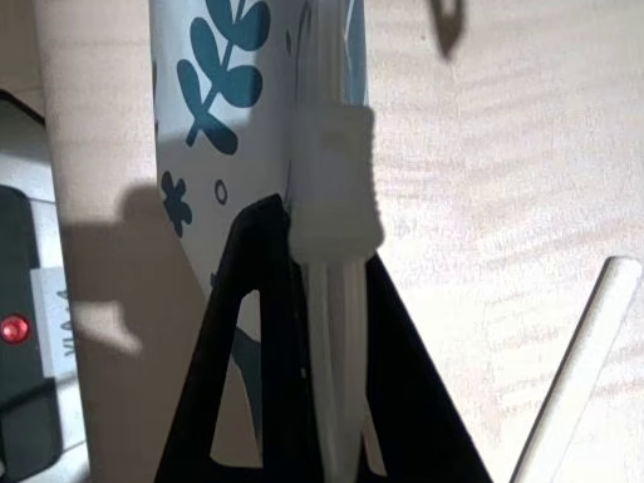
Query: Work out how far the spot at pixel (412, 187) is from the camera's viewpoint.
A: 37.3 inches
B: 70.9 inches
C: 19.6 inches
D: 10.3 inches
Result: D
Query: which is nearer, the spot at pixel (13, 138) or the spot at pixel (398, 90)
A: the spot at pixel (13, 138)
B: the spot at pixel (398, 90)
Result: B
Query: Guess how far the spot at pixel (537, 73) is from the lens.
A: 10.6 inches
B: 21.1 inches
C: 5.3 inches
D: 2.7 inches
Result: A
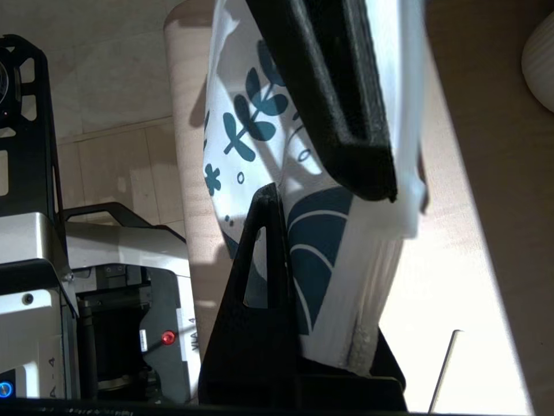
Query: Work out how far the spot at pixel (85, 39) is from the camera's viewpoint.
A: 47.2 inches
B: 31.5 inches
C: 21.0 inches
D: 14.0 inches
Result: A
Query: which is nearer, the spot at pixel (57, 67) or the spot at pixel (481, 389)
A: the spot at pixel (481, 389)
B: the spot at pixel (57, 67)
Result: A
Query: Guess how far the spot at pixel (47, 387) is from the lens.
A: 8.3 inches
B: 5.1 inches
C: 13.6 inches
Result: C
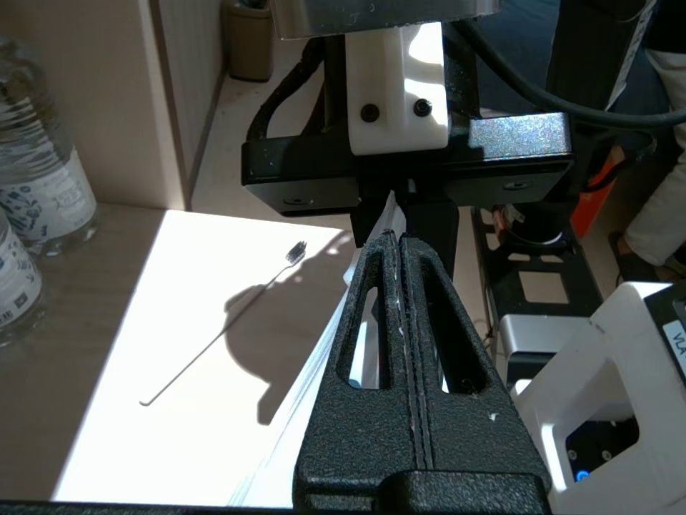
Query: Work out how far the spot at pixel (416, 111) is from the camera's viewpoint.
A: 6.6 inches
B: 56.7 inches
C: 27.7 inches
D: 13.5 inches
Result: A
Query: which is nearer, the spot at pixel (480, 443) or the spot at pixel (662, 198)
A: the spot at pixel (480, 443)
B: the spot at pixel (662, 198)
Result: A
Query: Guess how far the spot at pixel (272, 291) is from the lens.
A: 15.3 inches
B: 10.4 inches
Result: A
